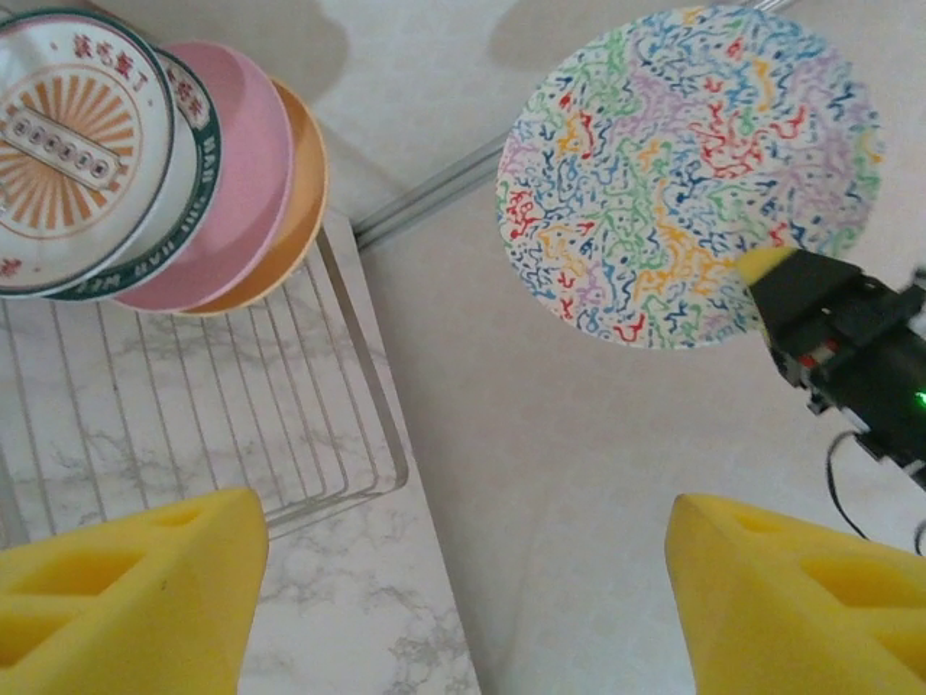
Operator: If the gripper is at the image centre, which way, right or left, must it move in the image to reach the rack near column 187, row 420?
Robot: left
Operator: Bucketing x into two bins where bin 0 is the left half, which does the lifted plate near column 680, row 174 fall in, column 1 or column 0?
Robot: column 1
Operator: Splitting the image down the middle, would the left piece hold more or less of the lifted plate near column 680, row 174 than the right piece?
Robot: less
